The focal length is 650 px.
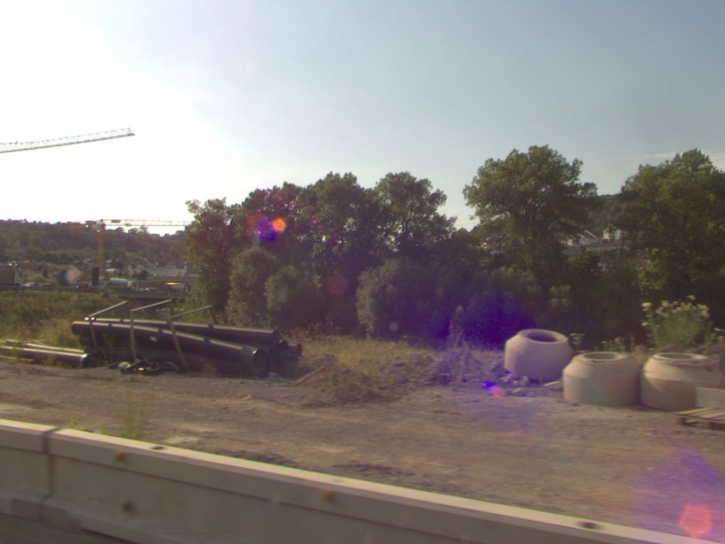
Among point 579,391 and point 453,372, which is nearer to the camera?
point 579,391

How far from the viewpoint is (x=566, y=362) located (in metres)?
12.3

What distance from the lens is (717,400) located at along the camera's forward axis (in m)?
9.11

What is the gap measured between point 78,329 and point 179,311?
257 centimetres

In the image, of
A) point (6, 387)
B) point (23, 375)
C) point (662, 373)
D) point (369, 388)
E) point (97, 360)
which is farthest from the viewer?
point (97, 360)

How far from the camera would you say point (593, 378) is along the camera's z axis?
34.5 ft

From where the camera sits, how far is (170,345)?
50.3 ft

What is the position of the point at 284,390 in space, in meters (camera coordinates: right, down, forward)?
(-1.42, 2.05, 11.93)

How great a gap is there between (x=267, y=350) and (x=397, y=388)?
11.4 feet

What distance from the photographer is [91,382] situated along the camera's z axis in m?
12.3

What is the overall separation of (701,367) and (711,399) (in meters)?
0.88

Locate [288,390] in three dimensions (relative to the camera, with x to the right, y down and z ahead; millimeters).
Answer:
(-1345, 2053, 11943)

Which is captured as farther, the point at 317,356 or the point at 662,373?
the point at 317,356

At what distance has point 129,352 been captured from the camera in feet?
53.1

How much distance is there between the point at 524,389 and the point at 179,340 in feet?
25.6

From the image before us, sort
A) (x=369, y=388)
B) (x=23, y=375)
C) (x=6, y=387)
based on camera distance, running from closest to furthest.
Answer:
(x=369, y=388), (x=6, y=387), (x=23, y=375)

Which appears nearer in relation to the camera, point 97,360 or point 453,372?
point 453,372

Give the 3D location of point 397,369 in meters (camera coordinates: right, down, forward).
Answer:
(0.72, 1.92, 13.48)

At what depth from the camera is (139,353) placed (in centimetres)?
1586

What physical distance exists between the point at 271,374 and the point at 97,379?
3.50 metres

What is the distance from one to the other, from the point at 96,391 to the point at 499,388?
7.22 metres

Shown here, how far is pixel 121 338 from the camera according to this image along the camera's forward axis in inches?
644

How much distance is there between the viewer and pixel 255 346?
14317 mm
